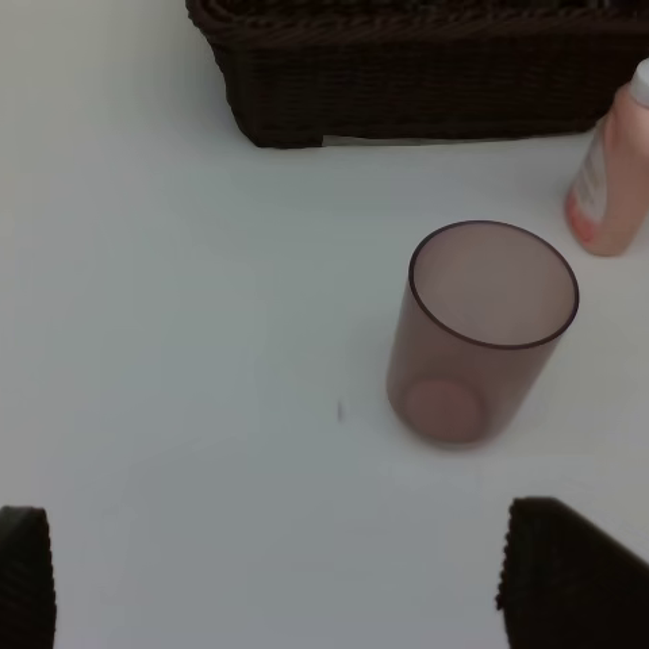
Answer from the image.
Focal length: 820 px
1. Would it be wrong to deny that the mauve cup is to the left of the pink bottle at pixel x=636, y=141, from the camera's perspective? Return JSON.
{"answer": "yes"}
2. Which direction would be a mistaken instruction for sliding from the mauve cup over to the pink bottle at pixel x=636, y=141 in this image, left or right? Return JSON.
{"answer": "left"}
